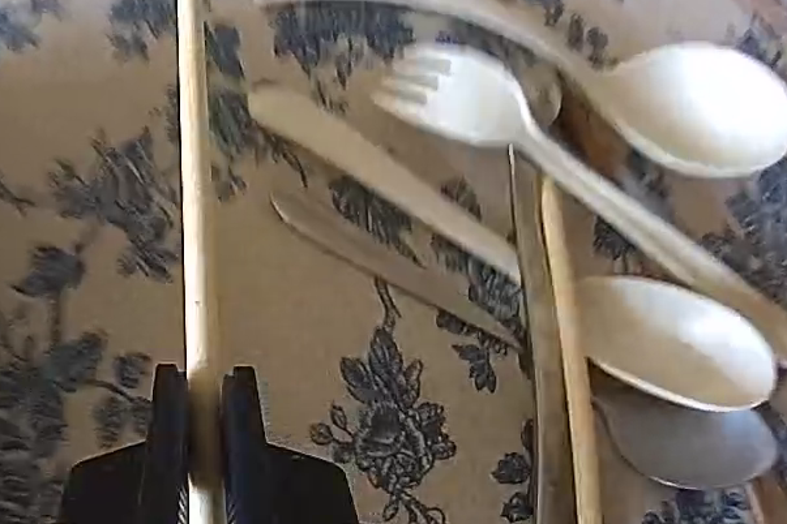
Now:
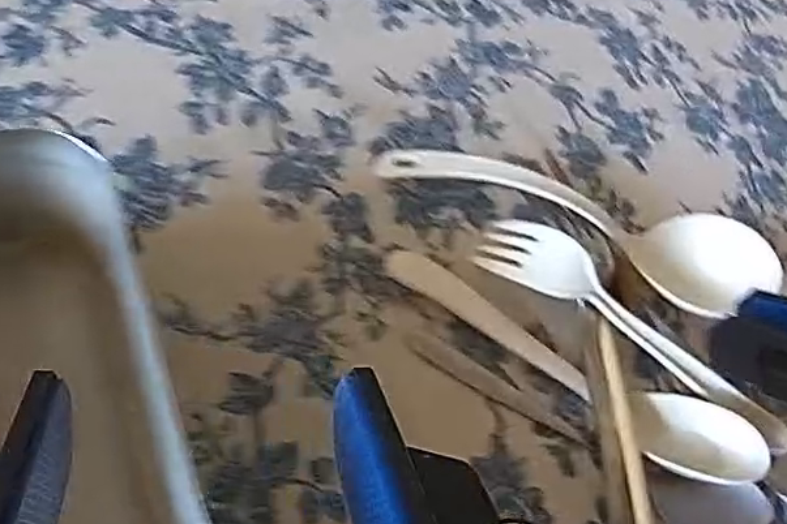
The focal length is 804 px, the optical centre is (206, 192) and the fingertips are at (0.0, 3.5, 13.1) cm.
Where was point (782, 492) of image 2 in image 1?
out of view
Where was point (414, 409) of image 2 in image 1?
[270, 290]
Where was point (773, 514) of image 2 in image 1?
[779, 452]
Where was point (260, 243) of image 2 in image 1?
[96, 87]
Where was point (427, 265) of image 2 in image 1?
[308, 106]
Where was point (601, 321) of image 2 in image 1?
[543, 178]
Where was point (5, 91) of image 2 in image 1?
out of view
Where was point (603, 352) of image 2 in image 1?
[544, 221]
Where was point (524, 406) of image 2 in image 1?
[427, 290]
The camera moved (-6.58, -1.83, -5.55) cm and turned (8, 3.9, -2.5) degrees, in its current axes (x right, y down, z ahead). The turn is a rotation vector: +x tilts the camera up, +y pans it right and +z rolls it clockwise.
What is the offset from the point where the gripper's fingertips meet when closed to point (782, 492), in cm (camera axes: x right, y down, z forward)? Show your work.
In image 1: out of view, so can't triangulate
Estimated depth ≈ 21.7 cm
Right of the camera ≈ 20.5 cm
Down from the camera ≈ 10.7 cm
From the fingertips = (right, down, depth) - fingertips = (20.5, 10.7, 21.7) - (0.0, 3.5, 13.1) = (20.5, 7.2, 8.6) cm
If I closed now, would that point be between the fingertips? no
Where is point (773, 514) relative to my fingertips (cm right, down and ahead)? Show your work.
In image 1: (779, 452)
Lens distortion: too large to triangulate
Estimated depth ≈ 20.1 cm
Right of the camera ≈ 18.7 cm
Down from the camera ≈ 10.6 cm
From the fingertips = (right, down, depth) - fingertips = (18.7, 10.6, 20.1) - (0.0, 3.5, 13.1) = (18.7, 7.1, 7.0) cm
If I closed now, would that point be between the fingertips? no
